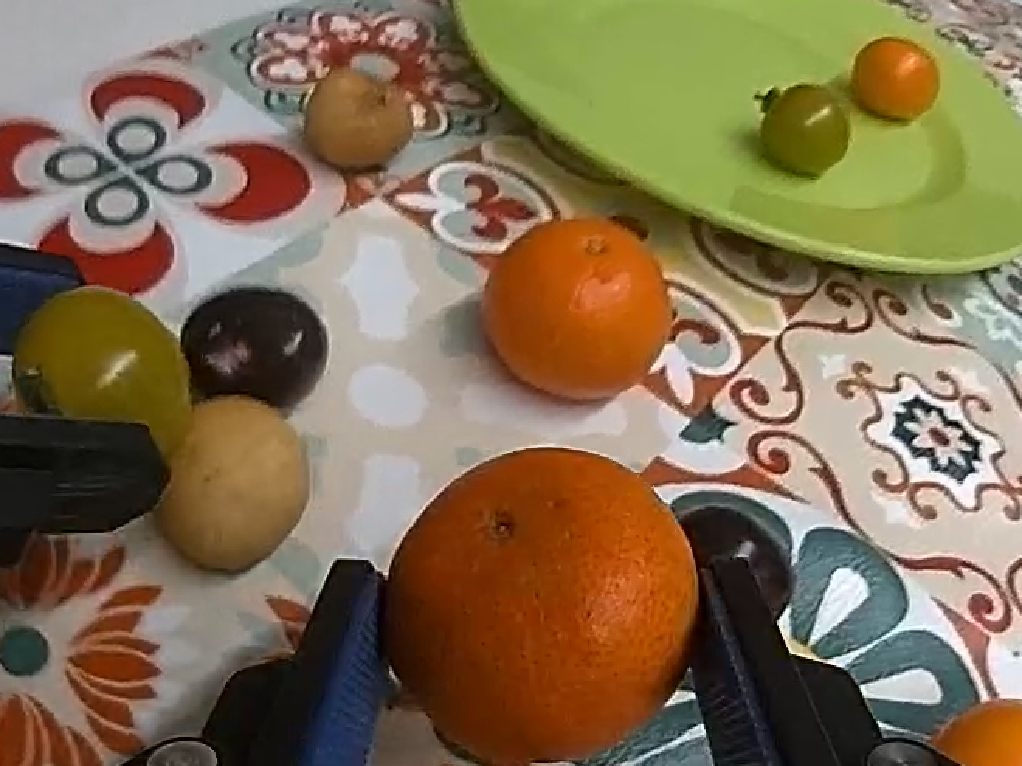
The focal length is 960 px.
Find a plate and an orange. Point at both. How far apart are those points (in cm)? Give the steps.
Plate: pixel (642, 44), depth: about 33.0 cm
Orange: pixel (538, 617), depth: about 10.1 cm
Offset in the image plane: about 13.7 cm
Depth offset = 33.0 - 10.1 = 22.9 cm
Total distance = sqrt(offset in the image plane^2 + depth offset^2) = sqrt(13.7^2 + 22.9^2) = 26.7 cm
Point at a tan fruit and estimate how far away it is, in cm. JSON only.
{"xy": [236, 492], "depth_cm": 15.0}
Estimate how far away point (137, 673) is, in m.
0.142
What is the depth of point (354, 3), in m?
0.320
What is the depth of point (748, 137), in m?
0.299
